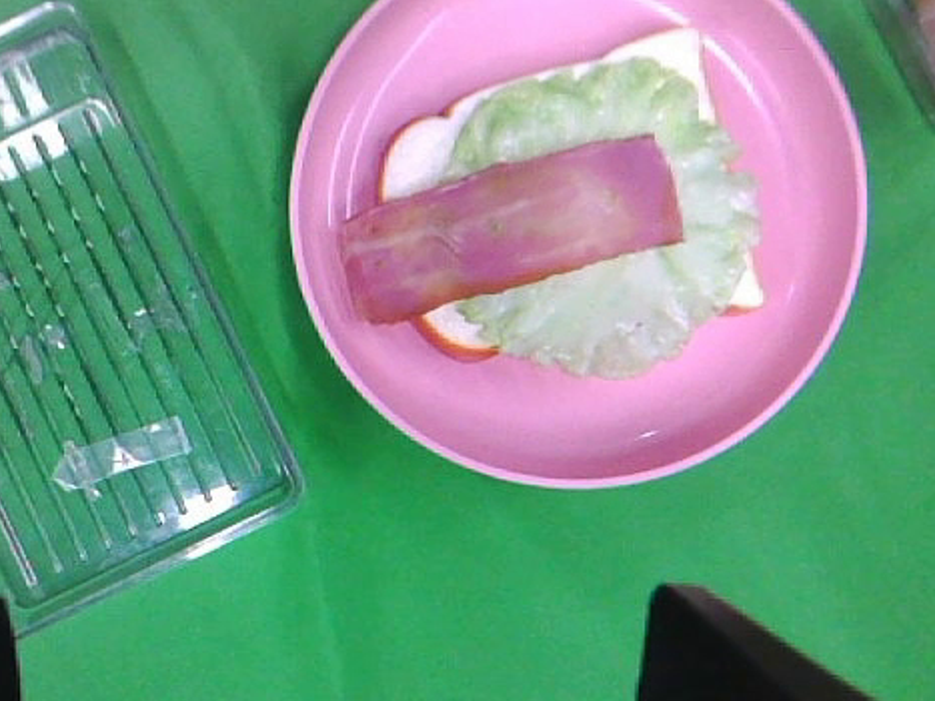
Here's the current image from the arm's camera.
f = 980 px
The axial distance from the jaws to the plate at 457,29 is thirty-one centimetres.
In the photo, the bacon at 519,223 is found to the right of the gripper.
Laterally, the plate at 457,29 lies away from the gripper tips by six centimetres right.
